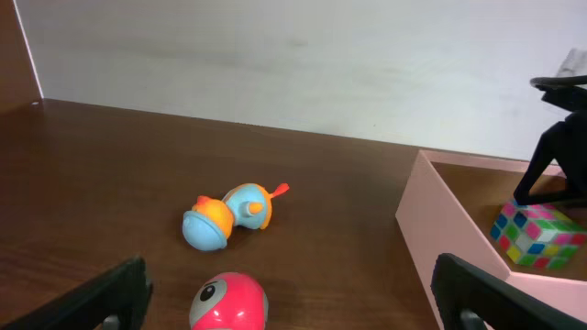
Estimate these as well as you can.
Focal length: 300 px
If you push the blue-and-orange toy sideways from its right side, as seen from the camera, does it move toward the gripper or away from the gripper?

Away from the gripper

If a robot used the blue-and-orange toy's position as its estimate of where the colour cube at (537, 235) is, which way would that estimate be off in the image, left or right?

Left

